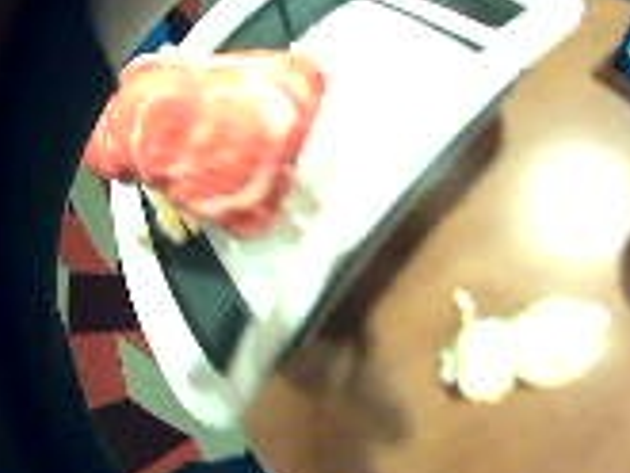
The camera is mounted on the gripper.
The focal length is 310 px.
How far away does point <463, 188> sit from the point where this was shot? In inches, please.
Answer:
About 9.3 in from the camera.
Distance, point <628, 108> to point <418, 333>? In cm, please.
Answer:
Looks like 29.1 cm.
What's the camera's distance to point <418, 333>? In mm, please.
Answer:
232 mm.
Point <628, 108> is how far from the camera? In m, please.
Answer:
Close to 0.164 m.
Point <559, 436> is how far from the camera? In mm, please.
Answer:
I'd say 159 mm.
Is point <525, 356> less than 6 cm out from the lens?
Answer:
no
